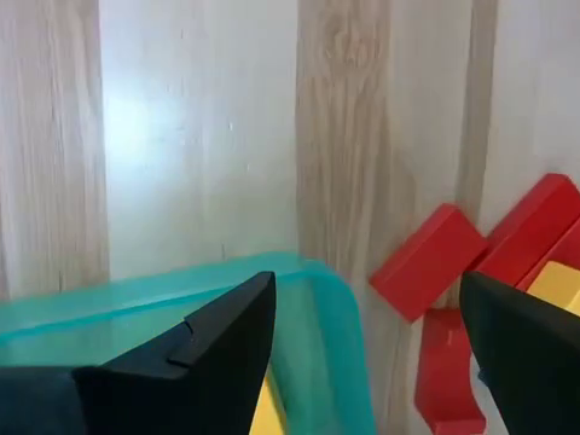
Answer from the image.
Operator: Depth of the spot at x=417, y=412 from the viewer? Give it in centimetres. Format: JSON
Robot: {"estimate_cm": 22.3}
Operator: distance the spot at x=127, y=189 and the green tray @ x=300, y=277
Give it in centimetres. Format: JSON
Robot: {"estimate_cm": 9.3}
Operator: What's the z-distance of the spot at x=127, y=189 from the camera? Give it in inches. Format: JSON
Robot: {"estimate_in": 7.5}
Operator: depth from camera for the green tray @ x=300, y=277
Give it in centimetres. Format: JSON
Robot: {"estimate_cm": 20.3}
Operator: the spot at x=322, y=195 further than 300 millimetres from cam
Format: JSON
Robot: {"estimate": false}
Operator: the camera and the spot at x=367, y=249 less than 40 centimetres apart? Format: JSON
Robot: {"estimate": true}
